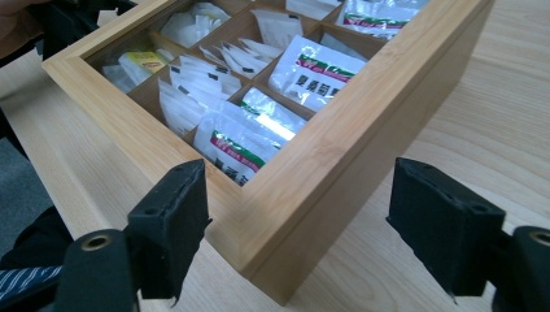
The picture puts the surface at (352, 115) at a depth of 12.5 cm.
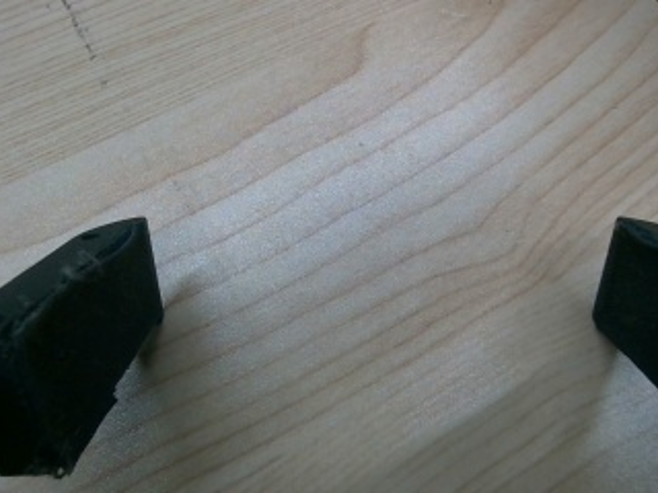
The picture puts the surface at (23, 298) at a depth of 6.0 cm.
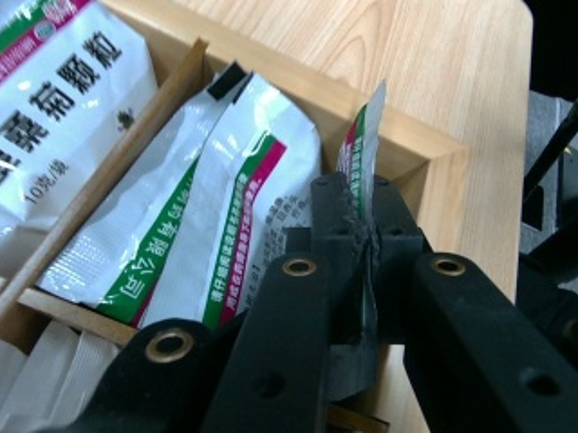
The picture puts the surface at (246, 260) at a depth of 9.1 cm.
